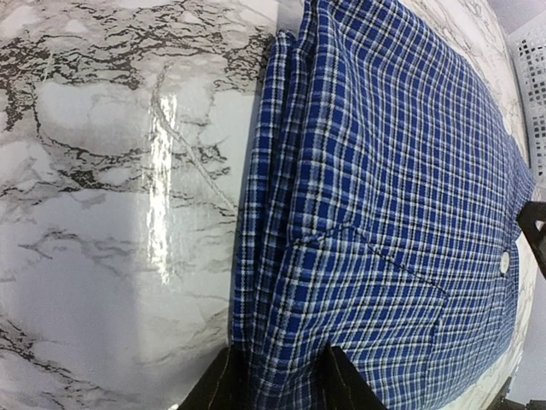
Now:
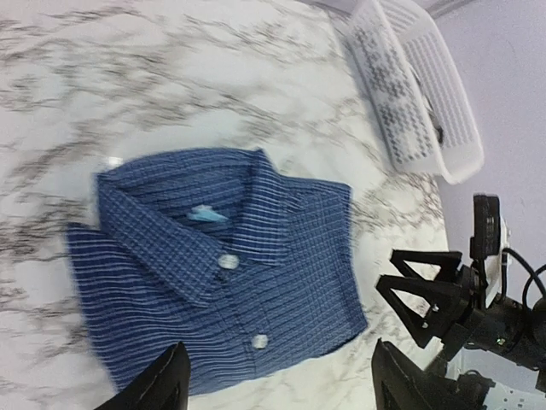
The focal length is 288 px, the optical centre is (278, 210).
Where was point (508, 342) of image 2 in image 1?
moved
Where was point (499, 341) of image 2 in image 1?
out of view
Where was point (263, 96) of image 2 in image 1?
[482, 62]
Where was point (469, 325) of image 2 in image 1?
out of view
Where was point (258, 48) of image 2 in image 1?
[472, 16]
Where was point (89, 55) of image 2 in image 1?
out of view
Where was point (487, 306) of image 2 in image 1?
out of view
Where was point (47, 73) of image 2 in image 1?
out of view
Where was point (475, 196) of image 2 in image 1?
moved
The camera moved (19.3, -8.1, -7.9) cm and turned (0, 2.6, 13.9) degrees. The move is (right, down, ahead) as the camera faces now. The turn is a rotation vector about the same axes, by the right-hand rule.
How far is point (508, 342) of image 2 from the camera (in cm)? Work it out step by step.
Same point in image 1: it moved, so can't triangulate
Depth: about 18.8 cm
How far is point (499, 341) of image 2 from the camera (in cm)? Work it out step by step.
Same point in image 1: out of view, so can't triangulate
Depth: about 19.3 cm
